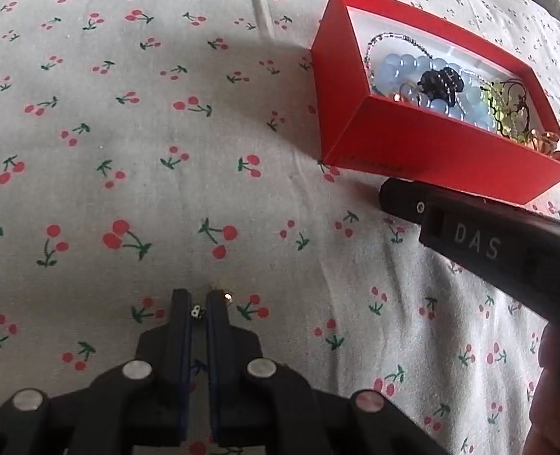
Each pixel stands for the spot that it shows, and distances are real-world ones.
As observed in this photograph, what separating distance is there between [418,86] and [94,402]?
0.19 meters

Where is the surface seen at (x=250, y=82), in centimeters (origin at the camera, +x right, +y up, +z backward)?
(-1.4, 7.9, -18.1)

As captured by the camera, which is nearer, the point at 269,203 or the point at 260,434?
the point at 260,434

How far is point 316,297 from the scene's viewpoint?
0.466ft

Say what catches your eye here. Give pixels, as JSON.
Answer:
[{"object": "tiny earring", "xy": [198, 311]}]

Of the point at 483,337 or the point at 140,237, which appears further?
the point at 483,337

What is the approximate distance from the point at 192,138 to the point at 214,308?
0.08m

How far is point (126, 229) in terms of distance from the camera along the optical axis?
0.413ft

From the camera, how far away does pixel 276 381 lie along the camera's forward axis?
0.08 m

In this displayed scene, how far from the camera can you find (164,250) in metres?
0.13

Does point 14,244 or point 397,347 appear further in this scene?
point 397,347

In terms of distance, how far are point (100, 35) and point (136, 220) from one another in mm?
129

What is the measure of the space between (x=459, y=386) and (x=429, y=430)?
0.03 metres

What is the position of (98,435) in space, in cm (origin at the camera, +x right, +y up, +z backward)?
(-3.2, -4.1, -5.2)

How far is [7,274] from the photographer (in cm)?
10.4

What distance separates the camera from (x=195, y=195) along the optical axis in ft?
0.47

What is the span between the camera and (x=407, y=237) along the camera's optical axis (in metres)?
0.17

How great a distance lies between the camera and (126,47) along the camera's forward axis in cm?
16.8
